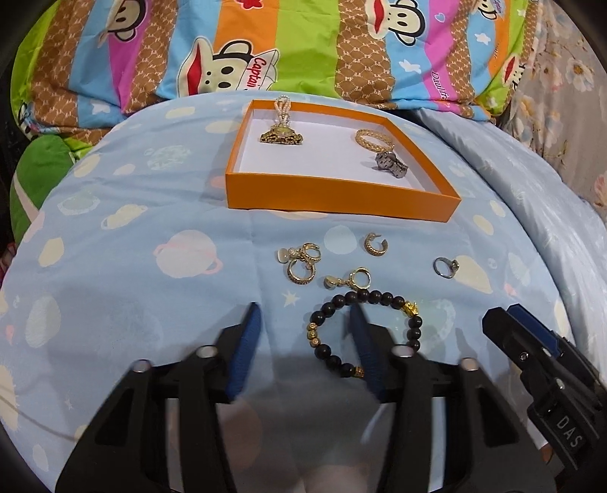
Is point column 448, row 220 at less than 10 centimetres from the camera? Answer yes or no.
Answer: No.
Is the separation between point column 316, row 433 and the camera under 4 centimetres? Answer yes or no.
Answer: No.
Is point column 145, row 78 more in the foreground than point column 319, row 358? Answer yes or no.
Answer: No.
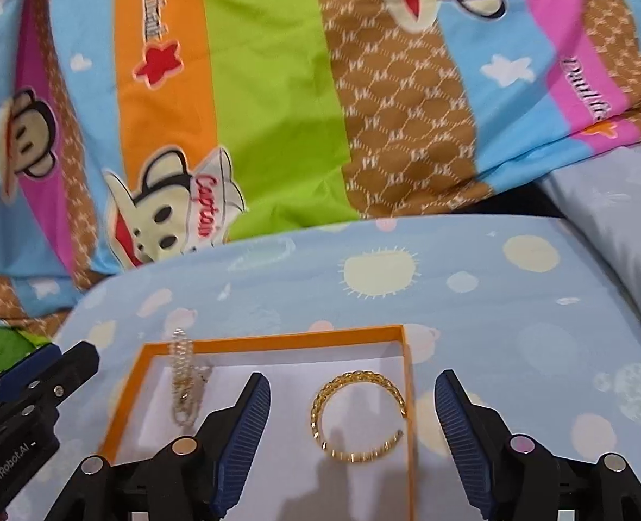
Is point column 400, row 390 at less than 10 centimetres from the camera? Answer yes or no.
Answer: No.
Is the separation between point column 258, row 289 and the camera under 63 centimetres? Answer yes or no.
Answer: Yes.
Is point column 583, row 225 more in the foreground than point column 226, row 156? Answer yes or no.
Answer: Yes.
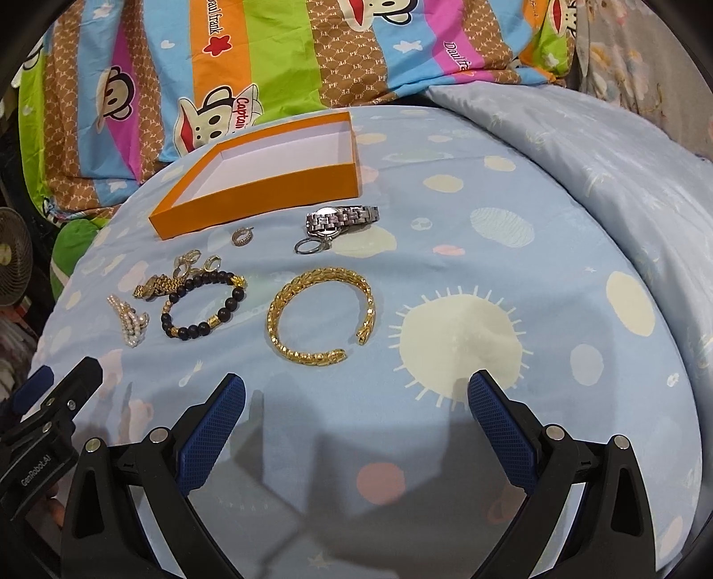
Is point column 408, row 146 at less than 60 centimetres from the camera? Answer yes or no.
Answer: Yes.
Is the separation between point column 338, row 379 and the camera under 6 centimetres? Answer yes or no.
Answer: No.
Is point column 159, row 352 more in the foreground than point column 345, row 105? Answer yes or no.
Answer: Yes.
